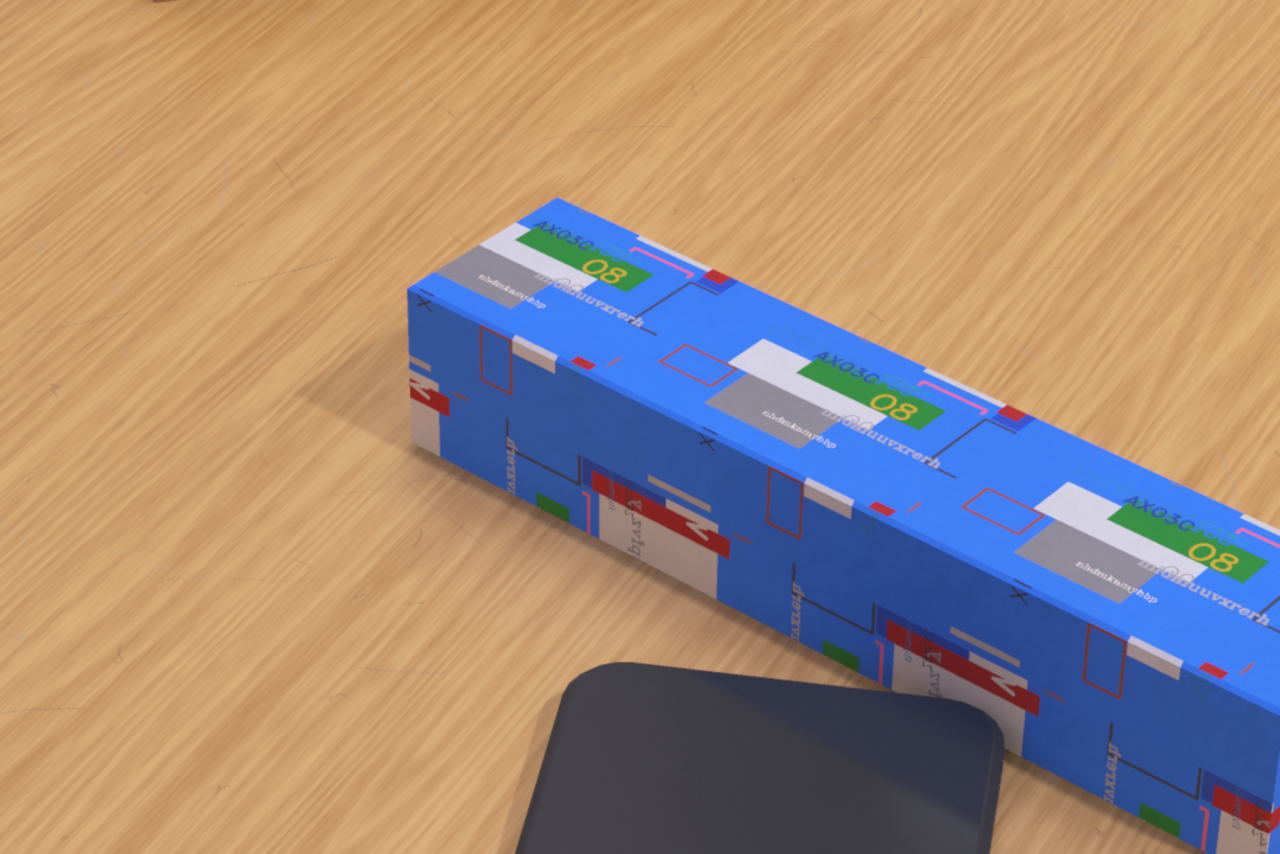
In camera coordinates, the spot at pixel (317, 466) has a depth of 75.0 cm.
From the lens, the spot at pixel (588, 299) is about 73.2 cm away.
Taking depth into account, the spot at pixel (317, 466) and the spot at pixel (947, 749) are 14.5 cm apart.
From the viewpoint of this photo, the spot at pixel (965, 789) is 66.3 cm away.
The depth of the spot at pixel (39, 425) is 76.0 cm.
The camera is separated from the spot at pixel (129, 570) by 72.3 cm.
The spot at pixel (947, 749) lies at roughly 67.1 cm from the camera.
